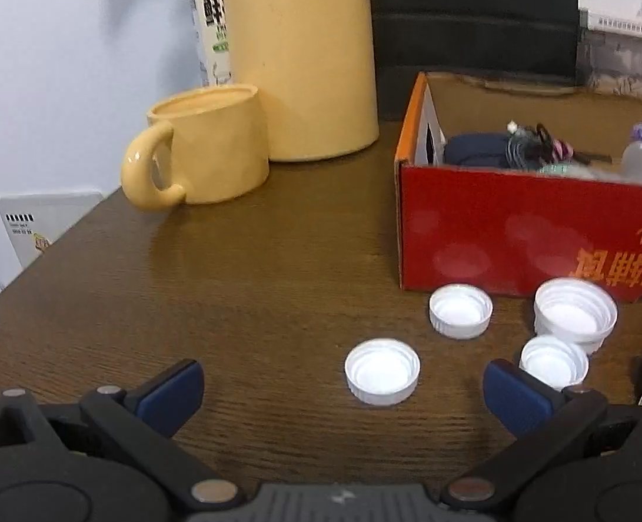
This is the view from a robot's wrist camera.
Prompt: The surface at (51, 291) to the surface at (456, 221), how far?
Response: roughly 10.1 in

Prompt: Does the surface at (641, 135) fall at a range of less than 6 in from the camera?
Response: nope

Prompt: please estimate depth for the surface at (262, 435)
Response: roughly 6.3 in

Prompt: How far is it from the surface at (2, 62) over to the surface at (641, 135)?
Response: roughly 42.5 in

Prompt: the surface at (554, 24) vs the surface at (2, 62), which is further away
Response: the surface at (2, 62)

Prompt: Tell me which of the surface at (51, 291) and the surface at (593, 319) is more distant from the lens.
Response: the surface at (51, 291)

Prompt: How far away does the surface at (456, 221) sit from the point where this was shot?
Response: roughly 7.5 in

